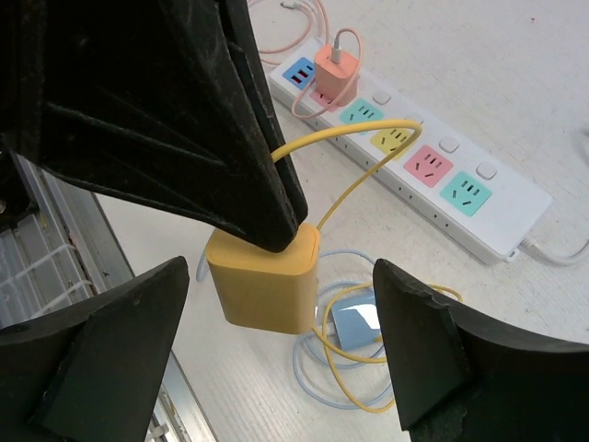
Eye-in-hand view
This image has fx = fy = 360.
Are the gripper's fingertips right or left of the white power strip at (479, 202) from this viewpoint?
left
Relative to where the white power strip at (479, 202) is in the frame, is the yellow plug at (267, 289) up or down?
down
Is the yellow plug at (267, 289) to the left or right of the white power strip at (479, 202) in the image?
left
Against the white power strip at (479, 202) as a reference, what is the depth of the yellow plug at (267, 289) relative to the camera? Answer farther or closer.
closer
